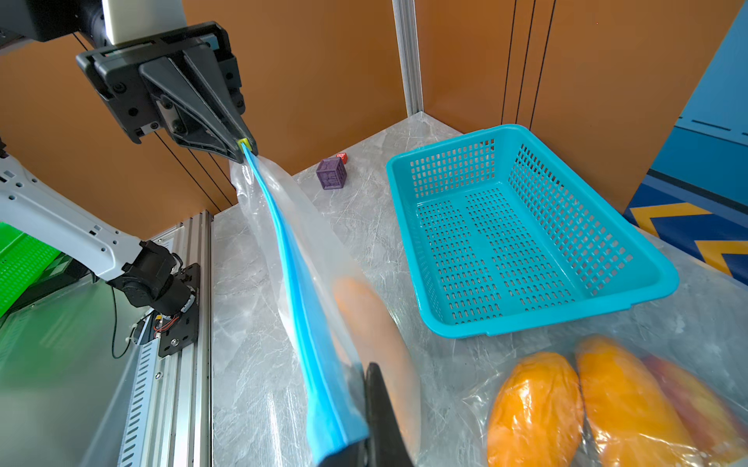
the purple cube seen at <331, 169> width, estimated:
2.8 inches.
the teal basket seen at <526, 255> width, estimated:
10.3 inches.
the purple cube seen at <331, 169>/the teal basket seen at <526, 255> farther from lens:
The purple cube.
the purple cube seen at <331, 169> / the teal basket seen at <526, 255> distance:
17.7 inches.
